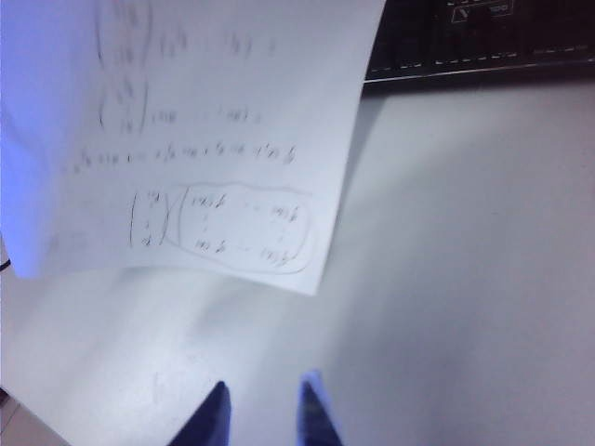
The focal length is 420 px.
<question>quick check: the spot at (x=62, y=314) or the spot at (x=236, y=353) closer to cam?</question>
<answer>That's the spot at (x=236, y=353).</answer>
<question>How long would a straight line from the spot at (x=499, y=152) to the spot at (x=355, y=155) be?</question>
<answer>They're about 10.3 cm apart.</answer>
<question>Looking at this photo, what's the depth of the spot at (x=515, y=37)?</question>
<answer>Maybe 28.3 cm.</answer>
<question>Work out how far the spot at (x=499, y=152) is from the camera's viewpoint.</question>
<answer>I'd estimate 29.1 cm.</answer>
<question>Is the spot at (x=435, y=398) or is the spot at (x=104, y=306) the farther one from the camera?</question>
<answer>The spot at (x=104, y=306) is further away.</answer>
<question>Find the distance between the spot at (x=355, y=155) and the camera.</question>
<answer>Depth: 33.6 cm.</answer>
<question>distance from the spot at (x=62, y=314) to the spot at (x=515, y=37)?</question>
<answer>41.8 cm or so.</answer>
